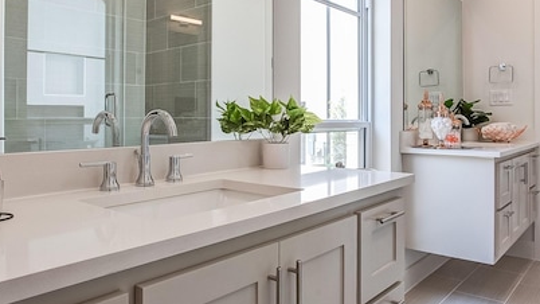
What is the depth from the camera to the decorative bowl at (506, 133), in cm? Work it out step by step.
Edges: (480, 130), (524, 131)
Physical size across the line of sight ≈ 31.3 cm
Apparent size = √((524 − 480)² + (131 − 130)²) = 44 px
Focal length ≈ 430 px
Distance from the camera = focal length × physical size ÷ apparent size = 430 × 31.3 ÷ 44 = 305.9 cm
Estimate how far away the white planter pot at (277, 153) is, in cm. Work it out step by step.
Edges: (261, 155), (290, 155)
Physical size across the line of sight ≈ 11.0 cm
Apparent size = 290 − 261 = 29 px
Distance from the camera = focal length × physical size ÷ apparent size = 430 × 11.0 ÷ 29 = 163.1 cm
